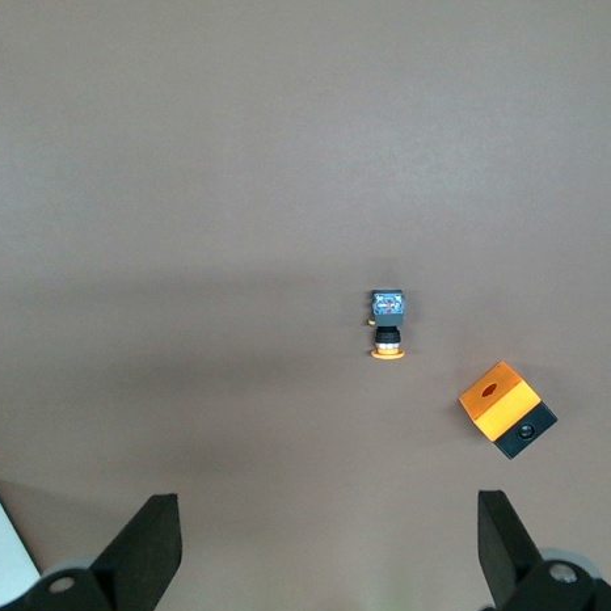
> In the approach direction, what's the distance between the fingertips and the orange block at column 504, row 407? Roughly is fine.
~38 centimeters
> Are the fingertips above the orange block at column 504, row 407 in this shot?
no
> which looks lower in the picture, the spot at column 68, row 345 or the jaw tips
the jaw tips
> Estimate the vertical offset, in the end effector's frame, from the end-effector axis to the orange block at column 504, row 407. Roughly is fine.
8 centimeters down
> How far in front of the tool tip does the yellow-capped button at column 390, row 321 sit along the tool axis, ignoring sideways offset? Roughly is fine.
~41 centimeters
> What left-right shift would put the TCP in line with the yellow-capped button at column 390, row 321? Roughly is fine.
5 centimeters right
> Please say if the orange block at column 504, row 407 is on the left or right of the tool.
right
